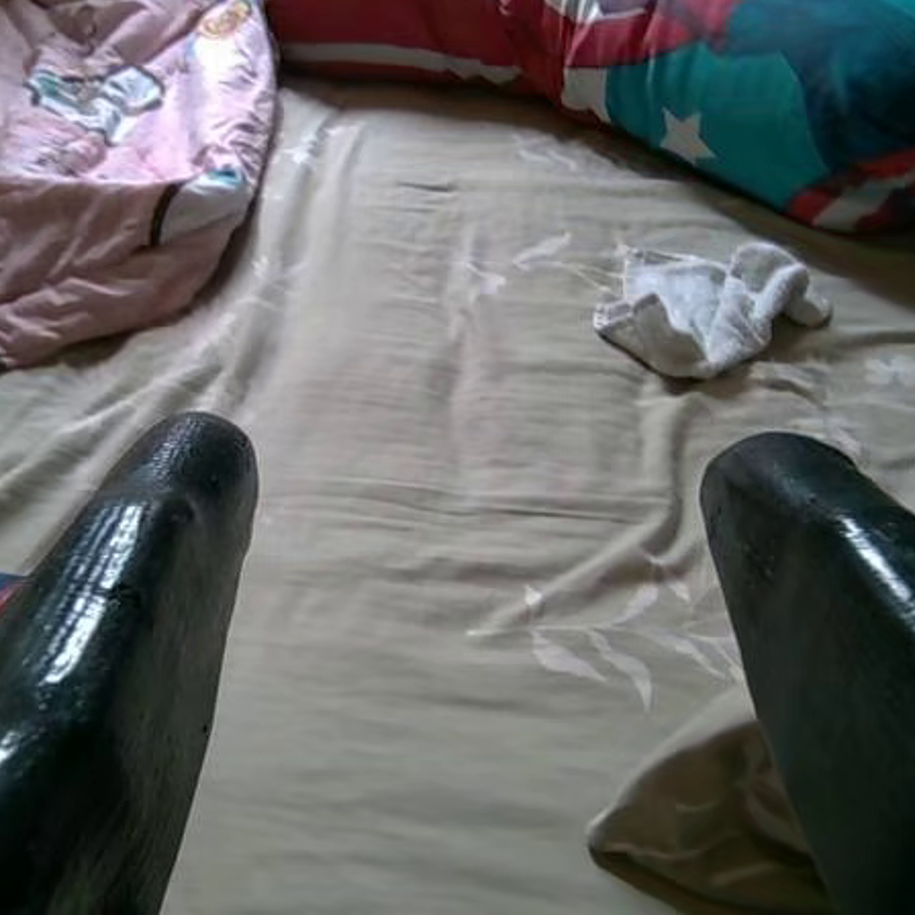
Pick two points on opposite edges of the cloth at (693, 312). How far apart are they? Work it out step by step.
Actual span ≈ 19.7 cm
Endpoints: (592, 319), (829, 303)
Apparent span = √((829 - 592)² + (319 - 303)²) = 238 px
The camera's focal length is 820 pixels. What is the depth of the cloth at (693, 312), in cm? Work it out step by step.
Distance = focal length · actual span / apparent span = 820 · 19.7 / 238 = 67.9 cm
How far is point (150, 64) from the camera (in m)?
1.004
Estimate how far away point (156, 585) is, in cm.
6.7
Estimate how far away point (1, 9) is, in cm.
116.0
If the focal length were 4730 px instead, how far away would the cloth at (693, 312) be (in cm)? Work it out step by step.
Distance = focal length · actual span / apparent span = 4730 · 19.7 / 238 = 391.5 cm
